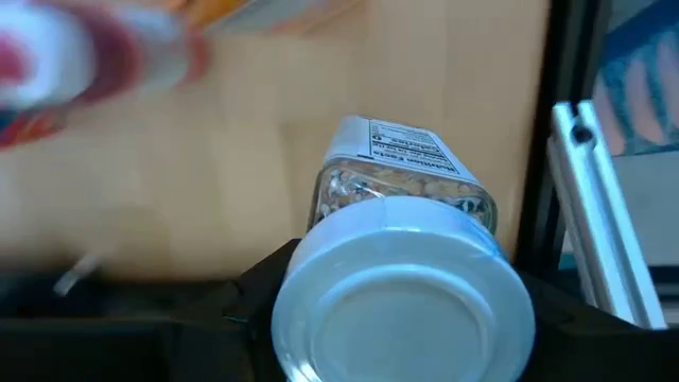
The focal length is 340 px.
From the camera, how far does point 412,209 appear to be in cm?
6.4

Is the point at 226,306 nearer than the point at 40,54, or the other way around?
the point at 226,306

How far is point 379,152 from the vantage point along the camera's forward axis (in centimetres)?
9.2

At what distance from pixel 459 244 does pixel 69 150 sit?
0.829 ft

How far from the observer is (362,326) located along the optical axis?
0.062m

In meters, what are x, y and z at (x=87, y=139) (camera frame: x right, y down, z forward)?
(-0.160, -0.034, 0.213)

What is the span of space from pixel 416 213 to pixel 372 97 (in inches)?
5.55

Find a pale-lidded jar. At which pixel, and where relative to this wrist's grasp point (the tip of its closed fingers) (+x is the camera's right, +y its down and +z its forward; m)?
[397, 175], offset (0.003, -0.023, -0.029)

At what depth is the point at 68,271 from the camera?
238 millimetres

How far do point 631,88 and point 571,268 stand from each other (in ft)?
0.368

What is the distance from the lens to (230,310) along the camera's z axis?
0.062 m

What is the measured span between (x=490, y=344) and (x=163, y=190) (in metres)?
0.219

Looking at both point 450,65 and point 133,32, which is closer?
point 133,32

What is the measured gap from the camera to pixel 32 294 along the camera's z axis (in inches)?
9.24

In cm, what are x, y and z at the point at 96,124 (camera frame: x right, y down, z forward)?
(-15.1, -4.3, 20.8)

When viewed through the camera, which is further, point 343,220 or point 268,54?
point 268,54

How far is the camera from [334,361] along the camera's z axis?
0.064 metres

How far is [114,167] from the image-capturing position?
0.719ft
